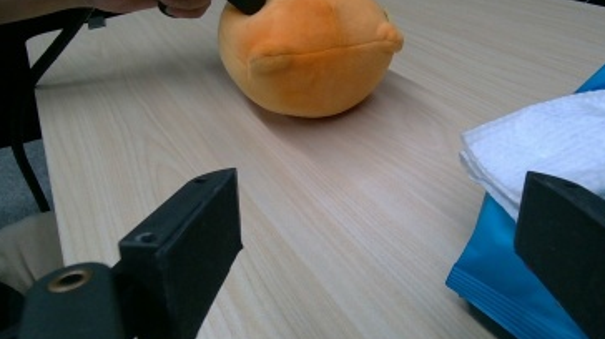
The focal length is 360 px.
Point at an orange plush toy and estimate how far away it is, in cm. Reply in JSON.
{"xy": [311, 47], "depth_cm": 23.7}
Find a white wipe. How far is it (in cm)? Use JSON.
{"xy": [590, 152], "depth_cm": 12.7}
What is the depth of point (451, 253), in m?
0.191
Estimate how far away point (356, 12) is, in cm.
25.1
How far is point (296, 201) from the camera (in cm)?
22.6
